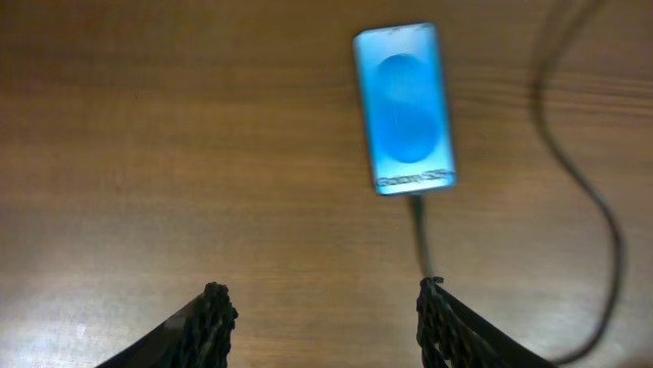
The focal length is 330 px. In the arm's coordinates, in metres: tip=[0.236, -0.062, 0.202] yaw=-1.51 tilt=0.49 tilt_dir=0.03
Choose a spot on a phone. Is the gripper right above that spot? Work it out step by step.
Phone: at (395, 50)
Going straight down, the gripper lands at: (322, 229)
Error right in the image ~ 0.067 m
Error up in the image ~ 0.169 m
Image right, in the arm's axes = (cos(yaw), sin(yaw)) = (cos(-1.51), sin(-1.51)) = (0.061, -0.998)
Image up, in the arm's axes = (-sin(yaw), cos(yaw)) = (0.998, 0.061)
Move = error right * image right + error up * image up = 0.067 * (0.061, -0.998) + 0.169 * (0.998, 0.061) = (0.173, -0.057) m
Target = tip + move = (0.236, -0.062) + (0.173, -0.057) = (0.409, -0.119) m
Distance to move = sqrt(0.173**2 + (-0.057)**2) = 0.182 m
Lined up (within 0.02 m)? 0.182 >= 0.02, so no
